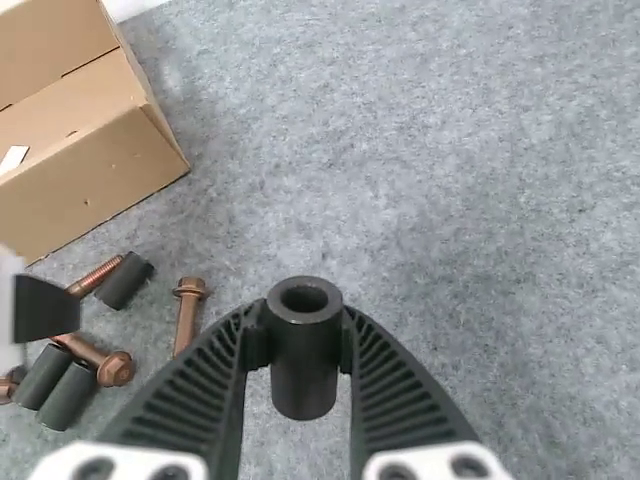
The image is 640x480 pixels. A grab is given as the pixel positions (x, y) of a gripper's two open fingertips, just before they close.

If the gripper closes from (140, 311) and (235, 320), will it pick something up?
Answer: Yes

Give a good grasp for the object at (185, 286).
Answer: [[153, 296], [229, 308]]

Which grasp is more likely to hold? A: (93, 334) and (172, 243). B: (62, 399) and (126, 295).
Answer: A

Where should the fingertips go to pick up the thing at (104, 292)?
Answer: [[77, 327], [178, 240]]

